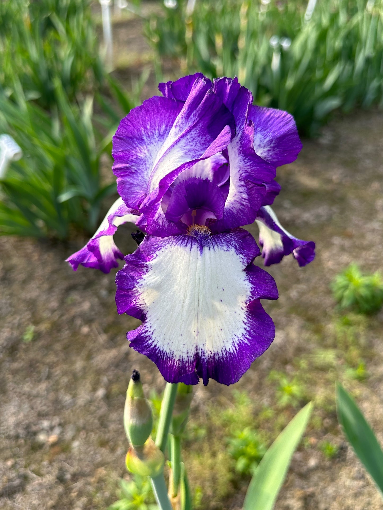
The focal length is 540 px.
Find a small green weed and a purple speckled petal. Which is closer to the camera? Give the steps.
Small green weed: at (246, 450), depth ≈ 52.0 cm
Purple speckled petal: at (197, 305), depth ≈ 25.5 cm
Compare the depths: 25.5 < 52.0
Closer: purple speckled petal
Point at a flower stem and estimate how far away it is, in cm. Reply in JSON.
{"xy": [166, 415], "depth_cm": 30.6}
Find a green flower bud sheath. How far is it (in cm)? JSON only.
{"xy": [137, 412], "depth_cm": 29.3}
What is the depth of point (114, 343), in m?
0.648
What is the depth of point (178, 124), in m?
0.266
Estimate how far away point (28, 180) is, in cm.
67.3
